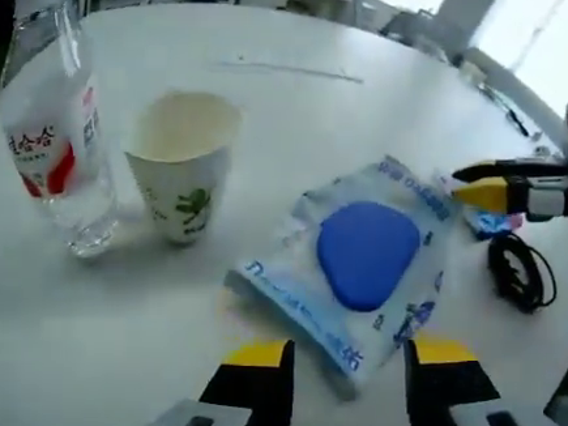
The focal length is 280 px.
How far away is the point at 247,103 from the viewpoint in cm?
31.8

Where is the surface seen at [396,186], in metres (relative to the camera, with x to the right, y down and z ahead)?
(0.109, -0.027, 0.256)

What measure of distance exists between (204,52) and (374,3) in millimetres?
4016

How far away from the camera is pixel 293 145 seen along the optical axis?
283 mm

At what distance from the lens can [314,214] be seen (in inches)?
8.34

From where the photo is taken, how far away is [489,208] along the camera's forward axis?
0.17 metres

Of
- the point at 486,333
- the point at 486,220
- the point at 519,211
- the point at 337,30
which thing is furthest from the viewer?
the point at 337,30

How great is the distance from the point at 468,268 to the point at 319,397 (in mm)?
193

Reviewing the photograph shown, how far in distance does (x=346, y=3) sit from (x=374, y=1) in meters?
1.02

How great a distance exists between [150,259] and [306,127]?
22.3 centimetres

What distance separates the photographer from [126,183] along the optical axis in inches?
8.11

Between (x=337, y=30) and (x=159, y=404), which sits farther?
(x=337, y=30)

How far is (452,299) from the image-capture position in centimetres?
19.8

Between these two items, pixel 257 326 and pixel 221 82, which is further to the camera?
pixel 221 82

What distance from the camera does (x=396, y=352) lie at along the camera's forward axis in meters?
0.16

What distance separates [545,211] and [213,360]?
25.6 centimetres

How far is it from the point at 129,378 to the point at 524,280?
1.287ft

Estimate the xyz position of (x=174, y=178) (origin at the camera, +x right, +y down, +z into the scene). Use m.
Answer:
(-0.055, -0.017, 0.129)

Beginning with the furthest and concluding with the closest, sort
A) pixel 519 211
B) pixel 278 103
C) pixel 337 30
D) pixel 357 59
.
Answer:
1. pixel 337 30
2. pixel 357 59
3. pixel 278 103
4. pixel 519 211

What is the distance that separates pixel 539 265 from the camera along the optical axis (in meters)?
0.26

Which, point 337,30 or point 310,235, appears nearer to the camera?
point 310,235

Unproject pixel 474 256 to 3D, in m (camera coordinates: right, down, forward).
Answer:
(0.198, 0.046, 0.238)

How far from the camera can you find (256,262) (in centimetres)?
17.1
